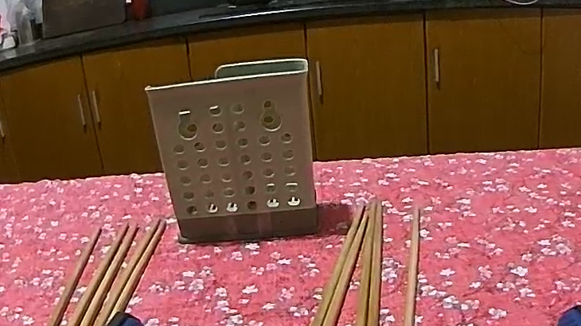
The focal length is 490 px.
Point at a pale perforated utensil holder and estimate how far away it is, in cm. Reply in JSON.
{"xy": [235, 146], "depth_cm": 38.8}
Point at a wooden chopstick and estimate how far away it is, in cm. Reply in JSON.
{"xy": [413, 265], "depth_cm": 36.0}
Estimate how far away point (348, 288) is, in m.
0.344
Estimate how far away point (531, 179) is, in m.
0.502
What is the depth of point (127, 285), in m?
0.346
